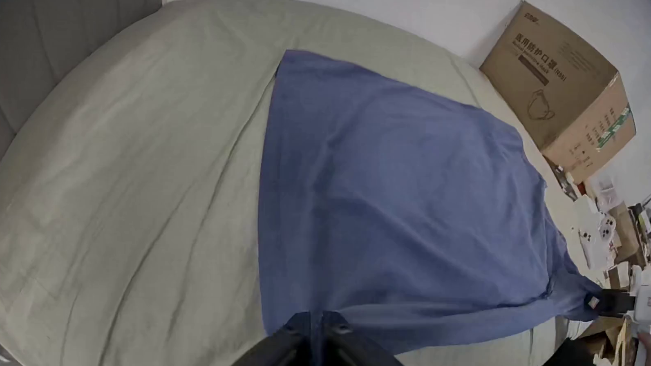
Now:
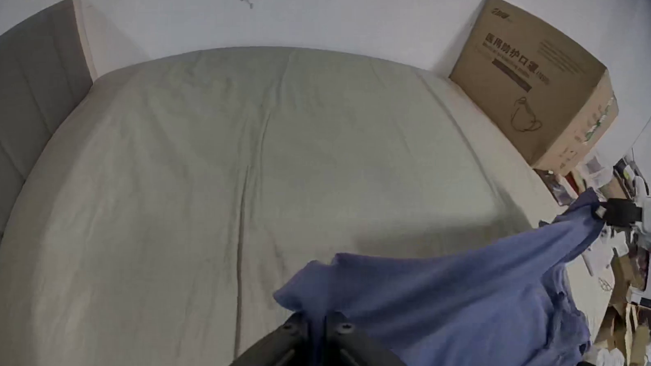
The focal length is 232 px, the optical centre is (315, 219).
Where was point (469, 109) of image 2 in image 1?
[489, 90]
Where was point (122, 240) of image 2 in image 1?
[178, 71]
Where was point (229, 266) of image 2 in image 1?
[258, 89]
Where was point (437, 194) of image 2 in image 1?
[437, 110]
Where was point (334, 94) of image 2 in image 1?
[367, 39]
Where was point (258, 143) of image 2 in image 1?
[299, 45]
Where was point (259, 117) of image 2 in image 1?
[303, 35]
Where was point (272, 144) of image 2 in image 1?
[309, 48]
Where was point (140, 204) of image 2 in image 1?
[200, 57]
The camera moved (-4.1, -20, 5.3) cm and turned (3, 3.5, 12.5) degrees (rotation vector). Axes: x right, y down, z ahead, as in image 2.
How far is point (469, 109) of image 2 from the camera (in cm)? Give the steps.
Match in image 1: (489, 90)
Lens distortion: too large to triangulate
Estimated depth ≈ 66.8 cm
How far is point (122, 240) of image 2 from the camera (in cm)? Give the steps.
Match in image 1: (178, 71)
Lens distortion: too large to triangulate
Estimated depth ≈ 23.2 cm
